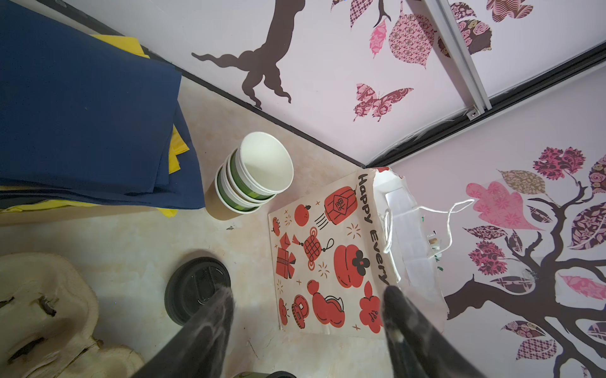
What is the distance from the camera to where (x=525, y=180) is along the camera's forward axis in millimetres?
580

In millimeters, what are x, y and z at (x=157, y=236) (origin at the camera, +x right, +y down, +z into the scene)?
(-224, 80, 318)

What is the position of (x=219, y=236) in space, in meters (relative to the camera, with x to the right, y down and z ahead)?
(-0.156, 0.095, 0.381)

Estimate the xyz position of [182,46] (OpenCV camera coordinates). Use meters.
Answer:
(-0.260, -0.262, 0.443)

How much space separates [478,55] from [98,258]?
83.6 cm

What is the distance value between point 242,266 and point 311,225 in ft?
0.492

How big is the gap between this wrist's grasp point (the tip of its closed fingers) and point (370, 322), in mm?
236

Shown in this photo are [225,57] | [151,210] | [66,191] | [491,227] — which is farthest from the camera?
[491,227]

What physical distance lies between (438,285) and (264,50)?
0.542 meters

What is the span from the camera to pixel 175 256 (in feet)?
1.065

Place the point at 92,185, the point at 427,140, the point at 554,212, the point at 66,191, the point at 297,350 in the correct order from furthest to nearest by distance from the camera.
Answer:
the point at 427,140
the point at 554,212
the point at 297,350
the point at 92,185
the point at 66,191

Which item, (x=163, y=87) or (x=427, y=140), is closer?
(x=163, y=87)

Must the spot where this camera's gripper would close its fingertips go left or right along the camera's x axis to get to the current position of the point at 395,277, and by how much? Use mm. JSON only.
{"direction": "right", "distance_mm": 102}

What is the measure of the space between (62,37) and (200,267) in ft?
1.087

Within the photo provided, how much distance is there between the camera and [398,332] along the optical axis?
0.080 meters

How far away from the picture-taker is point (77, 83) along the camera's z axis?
10.83 inches

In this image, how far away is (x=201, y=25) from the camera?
418mm

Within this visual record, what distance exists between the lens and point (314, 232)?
1.169ft

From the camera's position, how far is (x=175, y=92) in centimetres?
34.1

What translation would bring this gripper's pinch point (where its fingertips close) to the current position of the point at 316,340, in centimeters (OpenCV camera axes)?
(2.1, 26.0, 34.4)

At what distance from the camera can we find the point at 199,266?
1.034 ft

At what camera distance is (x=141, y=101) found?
313 millimetres

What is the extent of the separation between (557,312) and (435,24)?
0.669 meters

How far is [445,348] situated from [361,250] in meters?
0.249

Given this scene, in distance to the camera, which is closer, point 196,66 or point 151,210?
point 151,210

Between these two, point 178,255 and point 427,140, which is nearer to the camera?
point 178,255

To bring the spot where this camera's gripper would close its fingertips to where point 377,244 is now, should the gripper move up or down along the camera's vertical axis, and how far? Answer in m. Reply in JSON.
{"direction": "down", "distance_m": 0.027}
